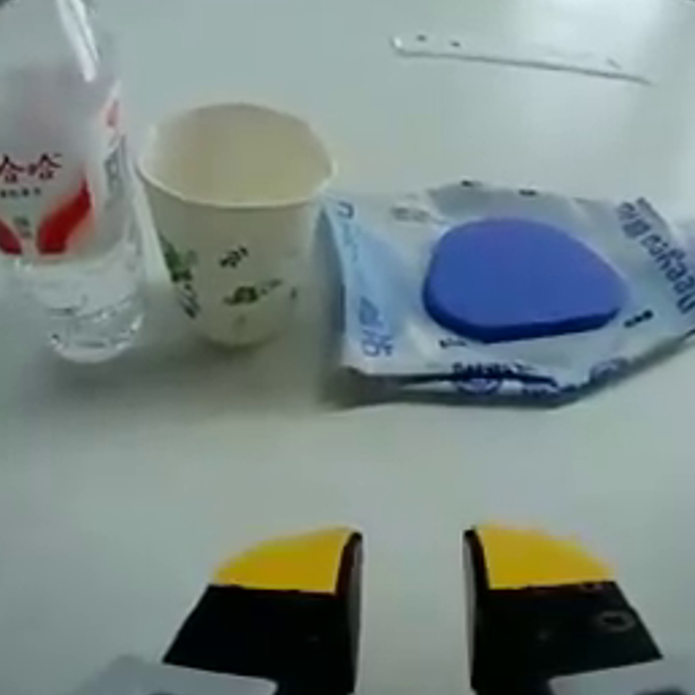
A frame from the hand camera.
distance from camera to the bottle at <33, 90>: 5.0 in
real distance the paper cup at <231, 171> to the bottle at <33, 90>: 3.9 in
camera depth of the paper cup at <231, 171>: 8.7 in
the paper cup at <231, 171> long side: 3.7 in
